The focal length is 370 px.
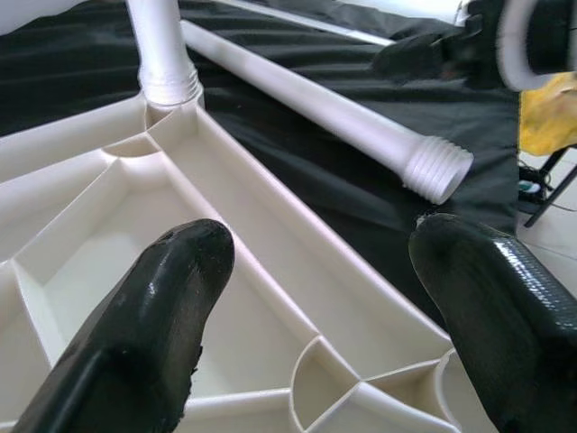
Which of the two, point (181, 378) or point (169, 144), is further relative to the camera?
point (169, 144)

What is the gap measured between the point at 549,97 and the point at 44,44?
993 mm

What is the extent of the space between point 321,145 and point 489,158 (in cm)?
17.2

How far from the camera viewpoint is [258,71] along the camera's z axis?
38.7 centimetres

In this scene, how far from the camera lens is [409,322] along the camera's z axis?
224mm

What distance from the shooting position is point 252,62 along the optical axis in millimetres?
392

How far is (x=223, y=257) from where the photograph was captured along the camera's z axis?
0.308ft

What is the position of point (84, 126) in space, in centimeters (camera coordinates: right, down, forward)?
(-17.9, -7.9, 31.4)

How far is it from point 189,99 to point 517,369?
12.49 inches

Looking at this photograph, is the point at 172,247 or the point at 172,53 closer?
the point at 172,247

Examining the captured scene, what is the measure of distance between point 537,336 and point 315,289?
7.59 inches

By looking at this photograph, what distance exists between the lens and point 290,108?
400 mm

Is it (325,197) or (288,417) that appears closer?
(288,417)

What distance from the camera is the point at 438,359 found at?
0.690 feet

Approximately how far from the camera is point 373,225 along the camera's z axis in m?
0.299

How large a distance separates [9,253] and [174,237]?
0.775 ft

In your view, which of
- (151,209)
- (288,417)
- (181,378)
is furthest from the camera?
(151,209)

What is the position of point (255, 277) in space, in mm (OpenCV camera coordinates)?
(-24, 38, 238)

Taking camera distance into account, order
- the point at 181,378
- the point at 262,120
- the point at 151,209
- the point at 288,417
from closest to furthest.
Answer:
the point at 181,378
the point at 288,417
the point at 151,209
the point at 262,120

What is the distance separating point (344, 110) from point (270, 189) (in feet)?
0.369

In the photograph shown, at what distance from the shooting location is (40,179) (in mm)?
265

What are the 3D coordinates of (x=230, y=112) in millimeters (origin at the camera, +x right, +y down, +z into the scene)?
(-65, -112, 388)

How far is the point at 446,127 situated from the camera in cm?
40.1
